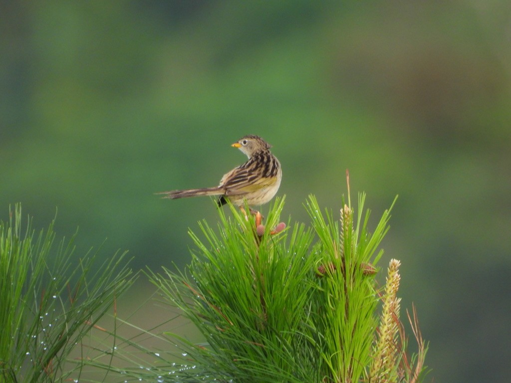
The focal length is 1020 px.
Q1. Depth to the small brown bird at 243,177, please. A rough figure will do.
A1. about 1047mm

